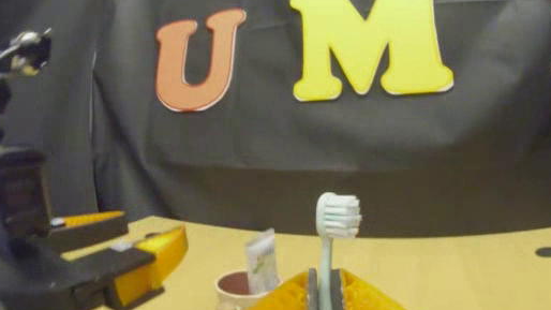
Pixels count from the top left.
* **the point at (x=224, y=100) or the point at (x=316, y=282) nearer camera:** the point at (x=316, y=282)
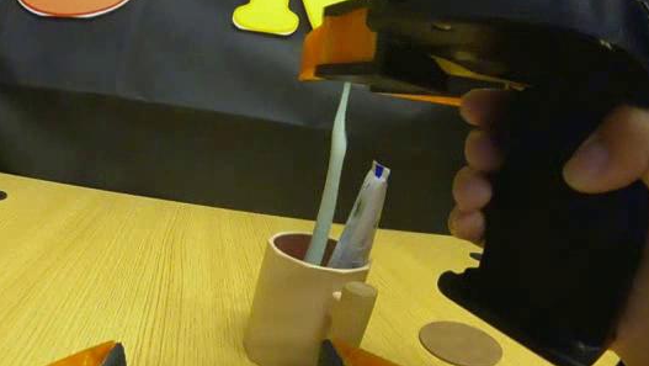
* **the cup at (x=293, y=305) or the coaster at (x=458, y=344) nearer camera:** the cup
